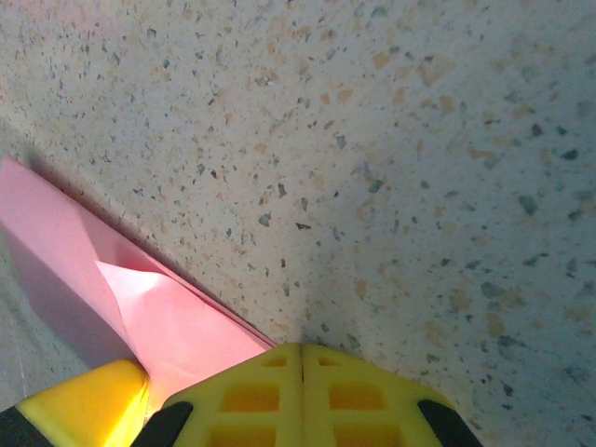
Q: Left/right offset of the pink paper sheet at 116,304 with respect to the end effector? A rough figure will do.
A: Roughly 3 inches to the left.
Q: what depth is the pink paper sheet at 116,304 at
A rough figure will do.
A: Its depth is about 6 inches.
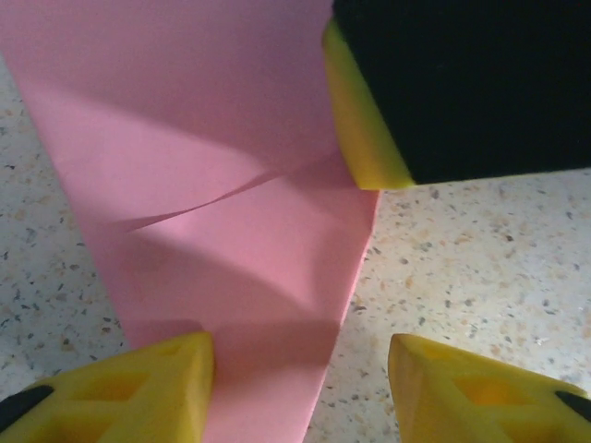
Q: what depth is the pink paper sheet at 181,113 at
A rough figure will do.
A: Its depth is about 5 inches.
